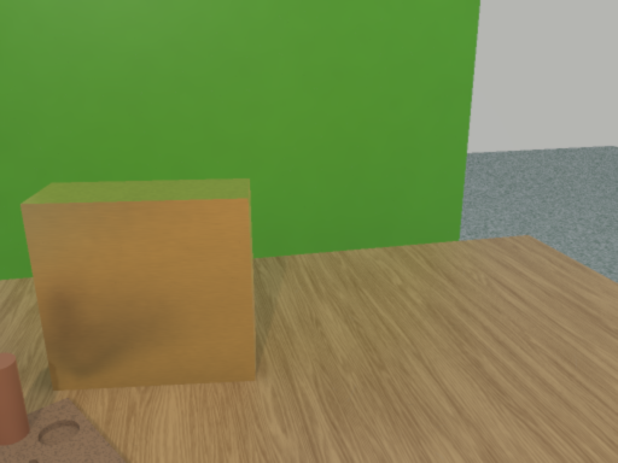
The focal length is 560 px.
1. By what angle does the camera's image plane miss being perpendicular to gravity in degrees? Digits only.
71
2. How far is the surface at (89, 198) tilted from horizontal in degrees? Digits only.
2
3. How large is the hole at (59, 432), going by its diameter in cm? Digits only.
3.2
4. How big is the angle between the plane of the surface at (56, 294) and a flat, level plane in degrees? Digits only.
90
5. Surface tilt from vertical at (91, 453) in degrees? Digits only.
90
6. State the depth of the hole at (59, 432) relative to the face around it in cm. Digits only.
0.6
